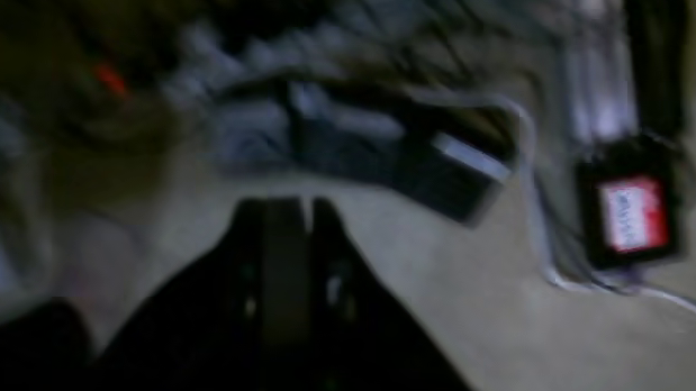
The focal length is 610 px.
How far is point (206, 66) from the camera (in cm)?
70.7
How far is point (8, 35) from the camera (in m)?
0.682
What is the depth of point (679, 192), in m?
0.670
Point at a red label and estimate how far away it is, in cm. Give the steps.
Location: (630, 215)
Opposite edges: (627, 177), (639, 251)
Apparent span = sqrt((639 - 627)^2 + (251 - 177)^2) = 75 px
Actual span ≈ 8.4 cm
Distance from the camera = focal length * actual span / apparent span = 610 * 8.4 / 75 = 68.3 cm
